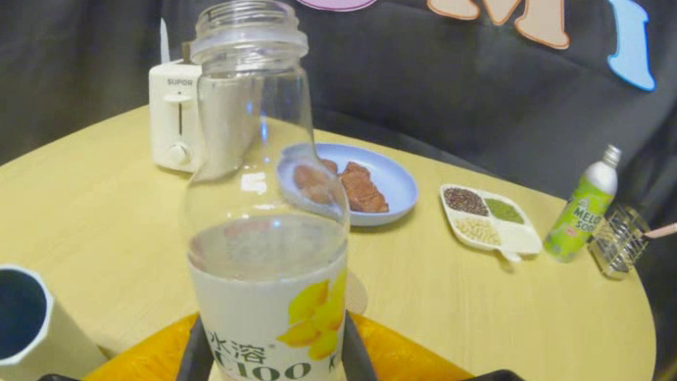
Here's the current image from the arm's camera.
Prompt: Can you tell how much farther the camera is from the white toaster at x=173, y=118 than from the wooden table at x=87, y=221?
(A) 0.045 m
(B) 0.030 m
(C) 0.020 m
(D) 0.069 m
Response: D

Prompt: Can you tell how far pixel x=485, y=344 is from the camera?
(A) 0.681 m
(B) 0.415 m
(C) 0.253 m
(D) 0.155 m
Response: C

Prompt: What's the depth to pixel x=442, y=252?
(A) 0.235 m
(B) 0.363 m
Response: B

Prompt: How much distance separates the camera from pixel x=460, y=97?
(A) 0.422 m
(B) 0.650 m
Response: B

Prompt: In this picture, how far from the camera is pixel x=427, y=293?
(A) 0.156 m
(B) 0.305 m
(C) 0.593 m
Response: B

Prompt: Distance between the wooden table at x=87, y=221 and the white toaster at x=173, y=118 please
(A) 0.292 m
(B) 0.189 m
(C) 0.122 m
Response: B

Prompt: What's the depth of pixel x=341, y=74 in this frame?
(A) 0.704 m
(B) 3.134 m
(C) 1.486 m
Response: A

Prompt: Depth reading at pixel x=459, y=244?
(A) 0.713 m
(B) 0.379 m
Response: B

